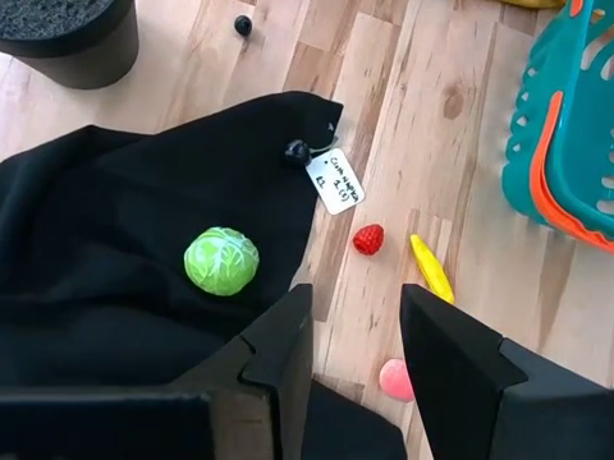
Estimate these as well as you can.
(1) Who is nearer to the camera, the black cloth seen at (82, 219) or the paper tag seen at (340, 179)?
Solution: The black cloth.
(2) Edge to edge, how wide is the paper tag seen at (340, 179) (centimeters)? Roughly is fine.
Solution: About 3 cm.
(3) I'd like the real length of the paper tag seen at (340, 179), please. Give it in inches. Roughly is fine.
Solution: About 2 in.
